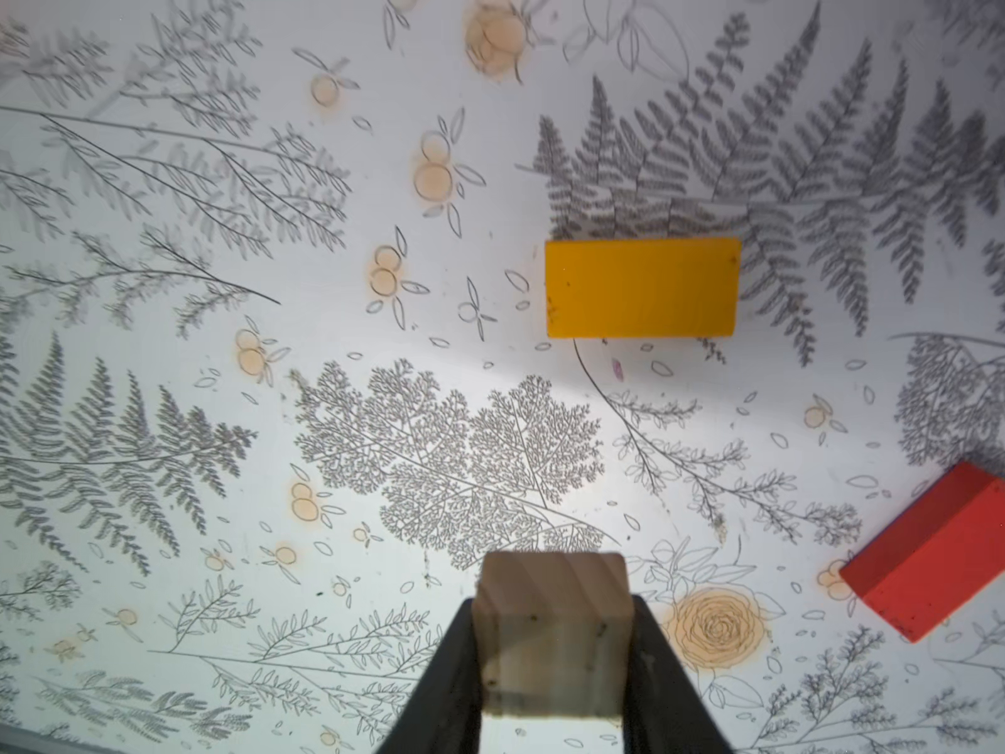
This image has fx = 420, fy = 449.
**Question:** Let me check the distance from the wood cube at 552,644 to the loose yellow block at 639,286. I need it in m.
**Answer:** roughly 0.096 m

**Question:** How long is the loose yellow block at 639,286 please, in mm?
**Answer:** roughly 60 mm

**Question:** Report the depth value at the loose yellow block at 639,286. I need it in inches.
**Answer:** roughly 5.3 in

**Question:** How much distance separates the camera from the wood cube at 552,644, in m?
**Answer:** roughly 0.078 m

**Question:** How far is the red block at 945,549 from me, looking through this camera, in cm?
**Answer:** roughly 14.9 cm

